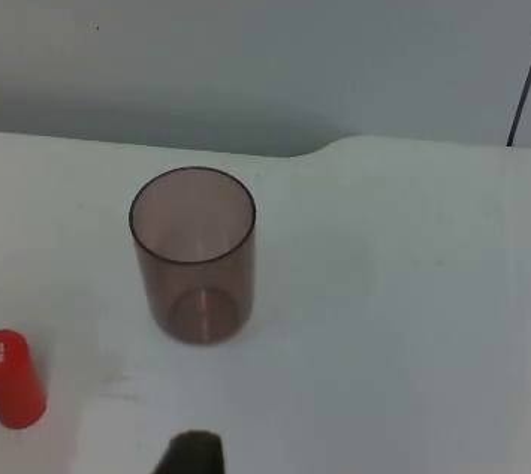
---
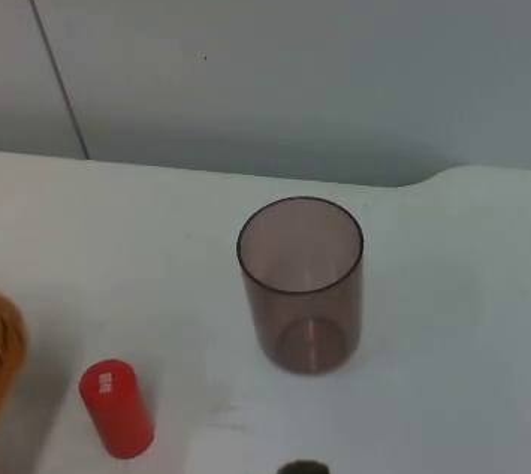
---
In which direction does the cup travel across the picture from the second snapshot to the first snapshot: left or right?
left
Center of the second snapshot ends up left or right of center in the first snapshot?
left
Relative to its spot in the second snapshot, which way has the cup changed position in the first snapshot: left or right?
left
